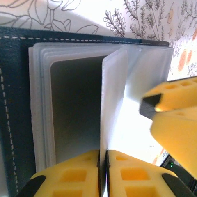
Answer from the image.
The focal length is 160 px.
I need to line up with the card holder at x=0, y=102. How far sideways? -> 4.1 cm left
How far into the scene is the card holder at x=0, y=102, counting from the camera? -> 6.3 cm
Measure how far the card holder at x=0, y=102 sits above or below the gripper's centerline in the wrist view. -> 4.3 cm up
